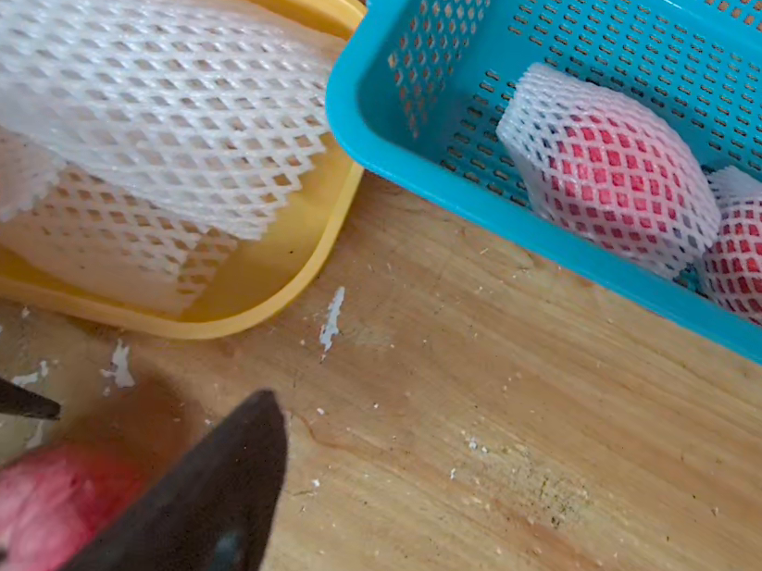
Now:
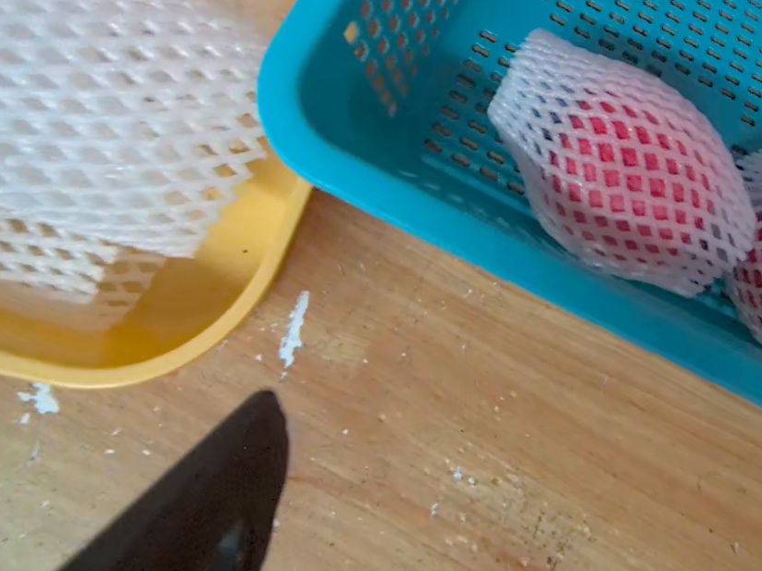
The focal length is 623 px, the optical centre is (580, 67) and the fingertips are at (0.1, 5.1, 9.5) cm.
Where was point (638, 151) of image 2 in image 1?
[620, 154]
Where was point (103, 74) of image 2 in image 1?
[209, 80]
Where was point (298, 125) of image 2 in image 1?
[359, 124]
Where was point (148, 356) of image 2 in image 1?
[220, 317]
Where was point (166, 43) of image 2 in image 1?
[254, 59]
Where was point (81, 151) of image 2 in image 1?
[191, 139]
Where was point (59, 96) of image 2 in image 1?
[178, 96]
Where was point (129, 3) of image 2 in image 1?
[226, 28]
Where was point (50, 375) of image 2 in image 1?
[142, 324]
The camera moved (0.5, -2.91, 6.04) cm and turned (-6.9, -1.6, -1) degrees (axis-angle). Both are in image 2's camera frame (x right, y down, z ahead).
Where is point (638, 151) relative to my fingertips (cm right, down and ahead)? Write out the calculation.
Same point in image 1: (620, 154)
Lens distortion: small
Without the rotation = (620, 154) rotated by (6.9, 1.6, 1) degrees = (636, 79)
Shift in y = 79 − 151 = -72 px
Pixels from centre = 79 − 67 = 12 px
Depth = (focal length × move down − pixels from centre × move ahead) ÷ shift = (623 × (-2.91) − 12 × 6.04) ÷ (-72) = (-1812.93 − 72.48) ÷ (-72) = -1885.41 ÷ (-72) = 26.2 cm
Right of the camera ≈ 2.4 cm
Down from the camera ≈ 3.3 cm
Offset = (right, down, depth) − fingertips = (2.4, 3.3, 26.2) − (0.1, 5.1, 9.5) = (2.3, -1.8, 16.7) cm
Between the fingers? no
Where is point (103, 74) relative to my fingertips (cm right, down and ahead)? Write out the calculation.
Same point in image 1: (209, 80)
Lens distortion: small
Without the rotation = (209, 80) rotated by (6.9, 1.6, 1) degrees = (231, -1)
Shift in x = 231 − 103 = 128 px
Pixels from centre = 231 − 580 = -349 px
Depth = (focal length × move right − pixels from centre × move ahead) ÷ shift = (623 × 0.5 − (-349) × 6.04) ÷ 128 = (311.5 − (-2107.96)) ÷ 128 = 2419.46 ÷ 128 = 18.9 cm
Right of the camera = (x − centre x) × depth ÷ focal length = (103 − 580) × 18.9 ÷ 623 = -14.5 cm
Down from the camera = (y − centre y) × depth ÷ focal length = (74 − 67) × 18.9 ÷ 623 = 0.2 cm
Offset = (right, down, depth) − fingertips = (-14.5, 0.2, 18.9) − (0.1, 5.1, 9.5) = (-14.6, -4.9, 9.4) cm
Between the fingers? no
